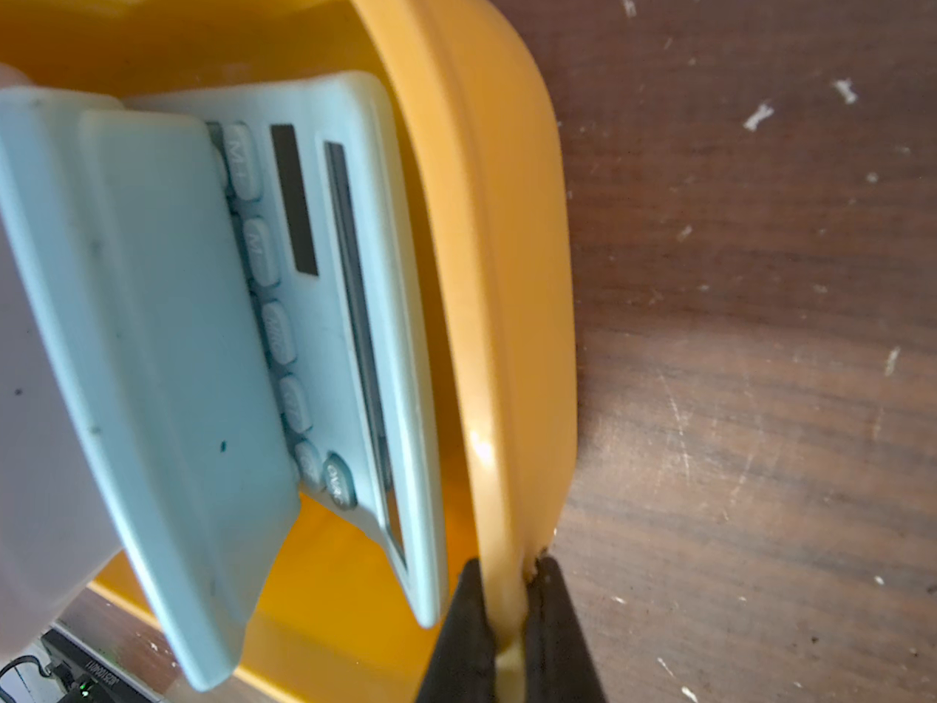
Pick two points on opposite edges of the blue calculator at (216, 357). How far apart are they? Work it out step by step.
Physical span ~ 6.1 cm
Edge pixels: (65, 400), (419, 300)
Apparent span = sqrt((419 - 65)**2 + (400 - 300)**2) = 368 px
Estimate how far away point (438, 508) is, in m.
0.11
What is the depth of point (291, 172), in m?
0.11
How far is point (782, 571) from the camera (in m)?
0.13
